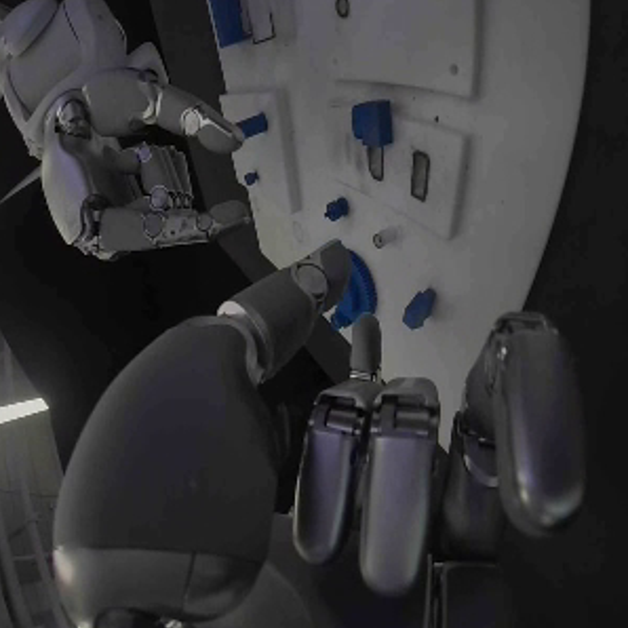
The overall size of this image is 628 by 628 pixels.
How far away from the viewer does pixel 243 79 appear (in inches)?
11.64

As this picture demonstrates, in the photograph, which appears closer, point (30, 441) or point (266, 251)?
point (266, 251)

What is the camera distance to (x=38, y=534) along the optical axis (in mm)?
1452

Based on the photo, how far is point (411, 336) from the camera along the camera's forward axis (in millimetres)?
240

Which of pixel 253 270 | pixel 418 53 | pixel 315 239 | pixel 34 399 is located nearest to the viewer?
pixel 418 53

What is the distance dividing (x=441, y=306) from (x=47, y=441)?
305.3cm

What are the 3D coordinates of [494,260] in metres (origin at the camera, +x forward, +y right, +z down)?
(0.149, 0.104, -0.027)

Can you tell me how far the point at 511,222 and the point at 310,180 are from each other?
0.634 feet

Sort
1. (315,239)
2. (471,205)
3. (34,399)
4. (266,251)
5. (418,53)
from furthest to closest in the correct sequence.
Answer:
(34,399) > (266,251) > (315,239) > (471,205) > (418,53)

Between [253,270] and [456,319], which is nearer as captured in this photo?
[456,319]

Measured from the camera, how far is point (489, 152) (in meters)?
0.127

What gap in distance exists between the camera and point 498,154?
0.406ft

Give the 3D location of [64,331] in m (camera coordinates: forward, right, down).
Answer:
(0.946, -1.079, 0.034)

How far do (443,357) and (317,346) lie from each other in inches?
10.45

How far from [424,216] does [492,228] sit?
0.043 metres

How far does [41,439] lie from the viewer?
1.731 m

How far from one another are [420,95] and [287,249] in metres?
0.267

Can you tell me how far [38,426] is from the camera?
67.22 inches

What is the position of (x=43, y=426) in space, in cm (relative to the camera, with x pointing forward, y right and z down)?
(172.4, -239.0, 74.5)

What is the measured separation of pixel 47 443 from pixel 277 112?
2982mm

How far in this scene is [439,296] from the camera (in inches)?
7.80

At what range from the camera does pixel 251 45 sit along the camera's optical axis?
253 mm

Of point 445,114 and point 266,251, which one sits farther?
point 266,251
